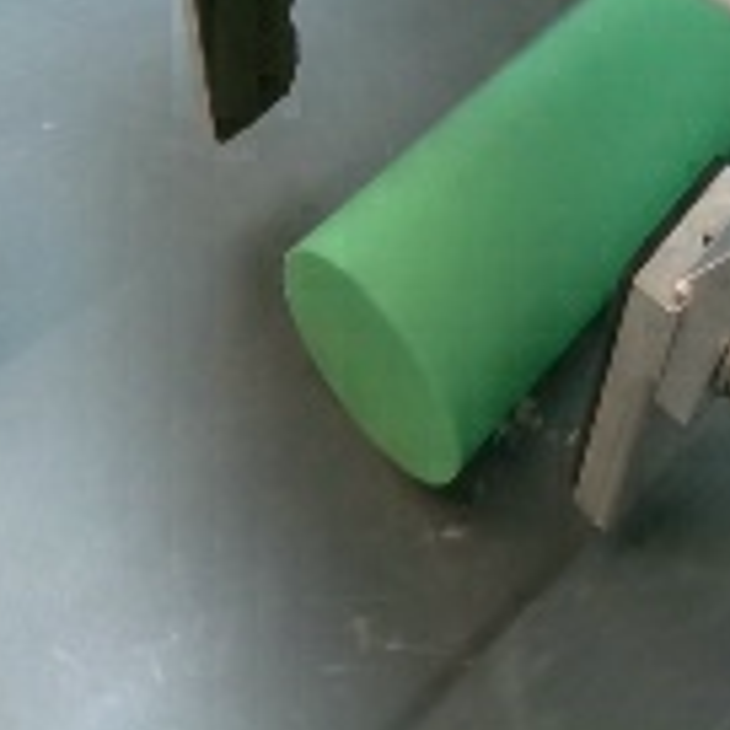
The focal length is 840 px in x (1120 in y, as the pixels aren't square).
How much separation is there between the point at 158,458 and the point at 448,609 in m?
0.056

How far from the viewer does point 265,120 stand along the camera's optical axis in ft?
0.641

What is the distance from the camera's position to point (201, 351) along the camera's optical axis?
164mm

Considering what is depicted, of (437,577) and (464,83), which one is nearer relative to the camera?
(437,577)

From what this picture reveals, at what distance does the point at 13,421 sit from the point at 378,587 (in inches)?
2.81

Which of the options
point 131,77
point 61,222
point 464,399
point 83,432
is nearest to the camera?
point 464,399

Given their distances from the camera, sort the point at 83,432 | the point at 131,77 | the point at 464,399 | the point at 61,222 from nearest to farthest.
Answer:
1. the point at 464,399
2. the point at 83,432
3. the point at 61,222
4. the point at 131,77

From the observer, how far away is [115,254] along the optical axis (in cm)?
17.4

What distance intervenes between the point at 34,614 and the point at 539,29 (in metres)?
0.158

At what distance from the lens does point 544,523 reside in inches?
5.92

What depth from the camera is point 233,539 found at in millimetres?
146

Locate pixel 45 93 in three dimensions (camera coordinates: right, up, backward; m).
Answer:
(-0.074, 0.047, -0.195)

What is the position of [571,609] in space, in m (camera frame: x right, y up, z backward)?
(0.031, -0.028, -0.125)

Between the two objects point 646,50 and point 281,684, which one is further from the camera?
point 646,50

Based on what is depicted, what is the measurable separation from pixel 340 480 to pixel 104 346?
5.1 centimetres

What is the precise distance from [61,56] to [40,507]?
9.3 cm

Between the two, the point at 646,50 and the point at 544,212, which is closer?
the point at 544,212

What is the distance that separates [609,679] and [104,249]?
0.390ft

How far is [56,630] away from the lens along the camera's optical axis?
13.7 centimetres

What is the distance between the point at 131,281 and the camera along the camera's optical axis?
0.562 ft

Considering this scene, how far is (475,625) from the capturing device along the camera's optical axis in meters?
0.141

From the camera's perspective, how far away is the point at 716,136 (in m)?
0.171

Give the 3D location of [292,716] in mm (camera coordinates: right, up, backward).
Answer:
(-12, -42, -132)
